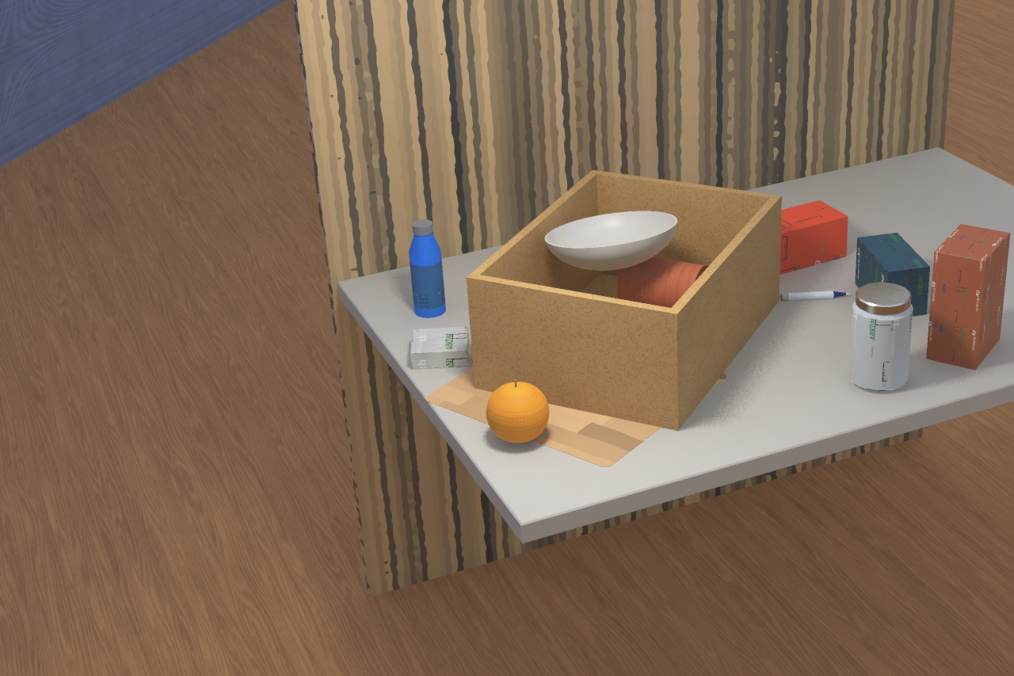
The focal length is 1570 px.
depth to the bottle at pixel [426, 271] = 7.6ft
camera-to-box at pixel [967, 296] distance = 6.9ft
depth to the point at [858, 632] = 8.6ft
